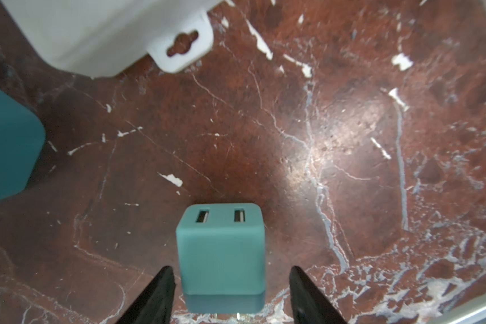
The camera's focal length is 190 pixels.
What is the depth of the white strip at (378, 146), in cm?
9.5
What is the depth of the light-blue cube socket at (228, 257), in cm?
8.4
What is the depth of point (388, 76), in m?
0.09
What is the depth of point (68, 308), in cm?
13.5
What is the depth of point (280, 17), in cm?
7.9
